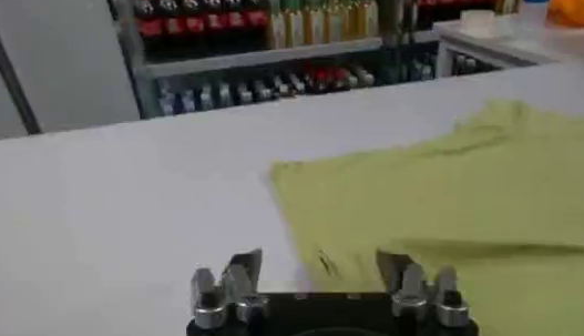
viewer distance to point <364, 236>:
0.35 m.
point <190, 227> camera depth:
0.38 m.
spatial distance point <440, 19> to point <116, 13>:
1.19 m.
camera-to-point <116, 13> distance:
1.09 m.
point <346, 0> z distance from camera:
1.35 m.
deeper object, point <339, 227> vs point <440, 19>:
Point <440, 19>.
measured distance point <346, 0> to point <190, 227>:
1.22 m.
